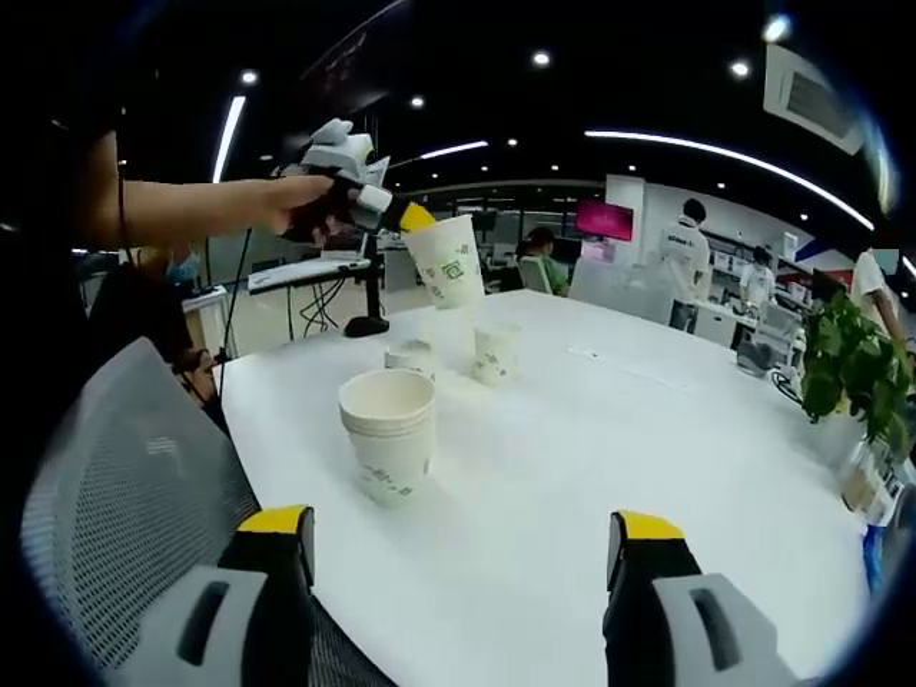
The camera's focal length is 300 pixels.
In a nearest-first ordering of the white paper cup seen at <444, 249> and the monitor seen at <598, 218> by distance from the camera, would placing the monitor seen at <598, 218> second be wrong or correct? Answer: correct
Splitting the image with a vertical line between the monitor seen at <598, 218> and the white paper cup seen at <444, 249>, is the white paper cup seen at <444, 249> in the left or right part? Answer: left
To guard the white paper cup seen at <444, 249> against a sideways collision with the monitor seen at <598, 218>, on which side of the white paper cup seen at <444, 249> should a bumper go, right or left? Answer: right
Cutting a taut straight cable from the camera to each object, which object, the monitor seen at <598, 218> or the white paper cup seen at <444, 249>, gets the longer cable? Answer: the monitor
